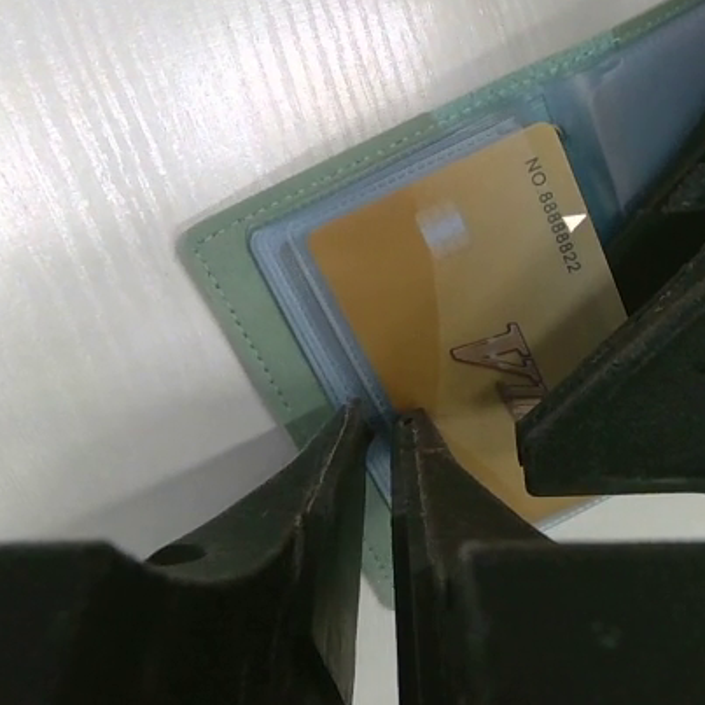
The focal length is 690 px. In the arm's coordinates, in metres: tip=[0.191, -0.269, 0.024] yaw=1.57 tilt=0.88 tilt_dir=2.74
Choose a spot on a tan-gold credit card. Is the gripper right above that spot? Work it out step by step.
Tan-gold credit card: pixel (469, 279)
Where the gripper would land: (375, 422)
Error right in the image ≈ 0.017 m
Error up in the image ≈ 0.031 m
Image right, in the arm's axes = (cos(yaw), sin(yaw)) = (cos(1.57), sin(1.57)) = (0.001, 1.000)
Image up, in the arm's axes = (-sin(yaw), cos(yaw)) = (-1.000, 0.001)
Move = error right × image right + error up × image up = 0.017 × (0.001, 1.000) + 0.031 × (-1.000, 0.001) = (-0.031, 0.017) m
New position = tip + move = (0.191, -0.269) + (-0.031, 0.017) = (0.160, -0.252) m
Distance to move = √((-0.031)² + 0.017²) = 0.035 m
Lined up (within 0.02 m)? 0.035 ≥ 0.02, so no
